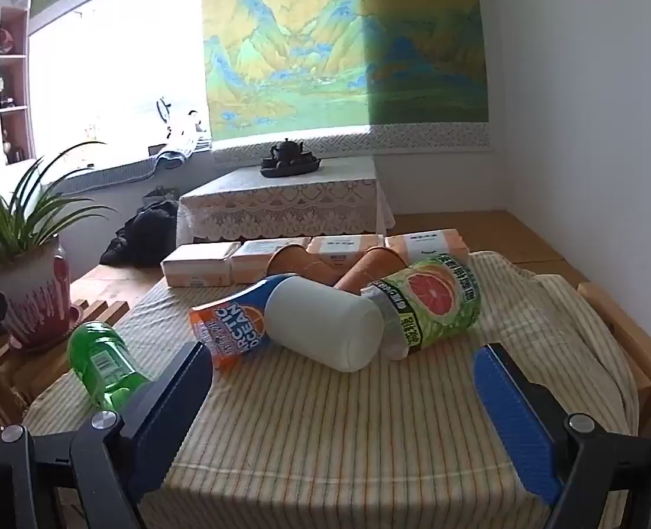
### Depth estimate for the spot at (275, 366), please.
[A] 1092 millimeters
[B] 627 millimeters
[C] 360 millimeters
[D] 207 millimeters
C

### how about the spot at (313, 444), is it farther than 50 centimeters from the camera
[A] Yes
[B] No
B

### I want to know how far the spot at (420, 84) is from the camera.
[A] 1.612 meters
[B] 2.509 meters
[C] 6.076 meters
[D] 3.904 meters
A

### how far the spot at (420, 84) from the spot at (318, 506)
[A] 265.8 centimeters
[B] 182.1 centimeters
B

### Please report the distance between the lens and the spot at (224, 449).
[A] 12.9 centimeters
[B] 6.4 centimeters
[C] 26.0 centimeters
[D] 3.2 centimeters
C

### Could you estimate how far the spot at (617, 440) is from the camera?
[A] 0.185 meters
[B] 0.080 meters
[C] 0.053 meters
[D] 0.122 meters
C

